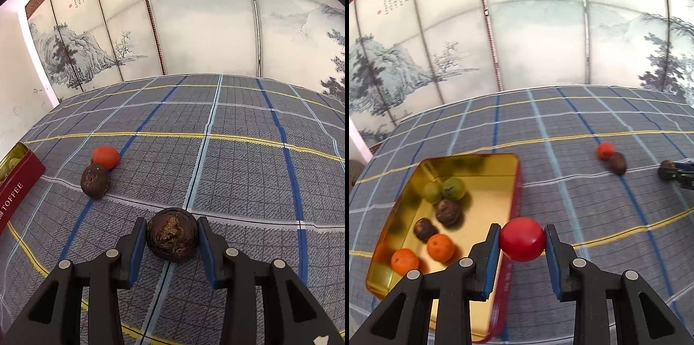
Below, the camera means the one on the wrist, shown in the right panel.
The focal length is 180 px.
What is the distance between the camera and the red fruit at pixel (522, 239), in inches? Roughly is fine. Roughly 4 inches
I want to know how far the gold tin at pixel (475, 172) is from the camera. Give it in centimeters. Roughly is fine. Roughly 29 centimeters
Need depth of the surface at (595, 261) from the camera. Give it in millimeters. Roughly 172 millimeters
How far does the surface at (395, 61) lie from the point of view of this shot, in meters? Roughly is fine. Roughly 0.81 meters
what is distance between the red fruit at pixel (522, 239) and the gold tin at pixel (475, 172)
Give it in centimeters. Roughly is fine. Roughly 21 centimeters
